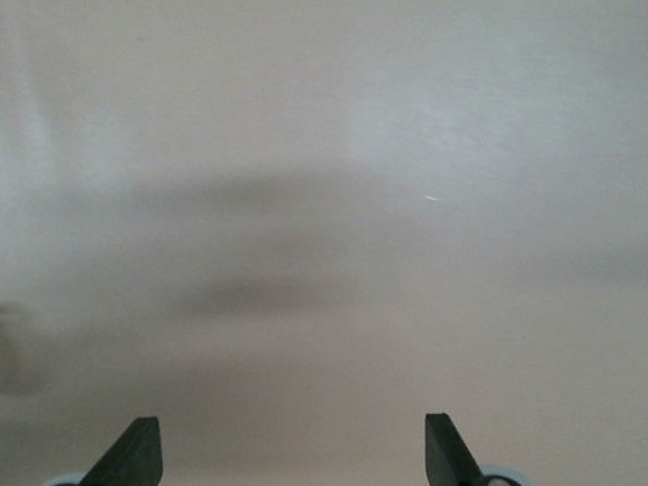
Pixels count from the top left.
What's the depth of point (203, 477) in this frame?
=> Roughly 48.8 centimetres from the viewpoint.
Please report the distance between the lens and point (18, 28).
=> About 41.0 centimetres.
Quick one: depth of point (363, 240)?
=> I'd estimate 42.6 centimetres.
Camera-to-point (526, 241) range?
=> Looks like 41.5 centimetres.
